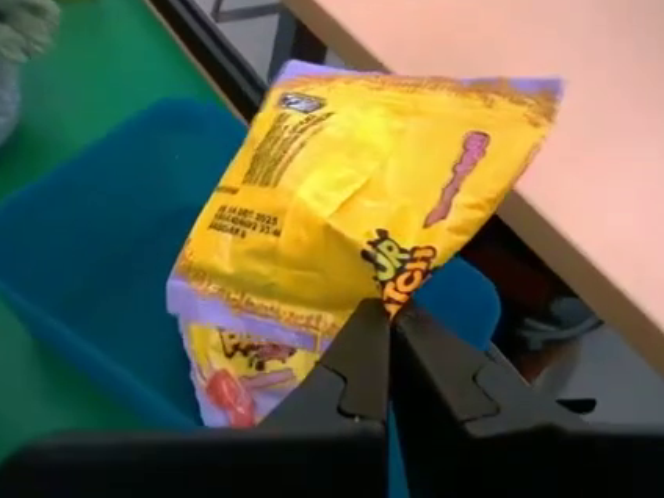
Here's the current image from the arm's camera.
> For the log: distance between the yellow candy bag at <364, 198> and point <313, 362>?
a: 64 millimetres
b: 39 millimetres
b
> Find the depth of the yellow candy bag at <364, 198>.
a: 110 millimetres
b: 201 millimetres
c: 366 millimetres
a
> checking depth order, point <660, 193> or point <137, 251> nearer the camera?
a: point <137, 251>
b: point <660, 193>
a
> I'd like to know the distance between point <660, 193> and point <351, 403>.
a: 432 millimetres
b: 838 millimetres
a
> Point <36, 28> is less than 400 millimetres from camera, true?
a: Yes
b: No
a
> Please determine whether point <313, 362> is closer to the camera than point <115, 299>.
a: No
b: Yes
b
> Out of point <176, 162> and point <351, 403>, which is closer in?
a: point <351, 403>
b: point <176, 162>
a
